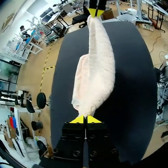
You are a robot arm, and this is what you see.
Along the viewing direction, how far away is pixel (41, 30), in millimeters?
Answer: 1659 millimeters
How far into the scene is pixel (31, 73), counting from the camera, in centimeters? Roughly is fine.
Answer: 229 centimeters
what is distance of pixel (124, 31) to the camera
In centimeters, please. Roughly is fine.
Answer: 37 centimeters
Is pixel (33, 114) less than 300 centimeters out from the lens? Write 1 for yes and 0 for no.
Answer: 1
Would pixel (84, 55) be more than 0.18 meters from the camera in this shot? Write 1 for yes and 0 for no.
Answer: 1
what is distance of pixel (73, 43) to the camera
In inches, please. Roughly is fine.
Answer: 21 inches
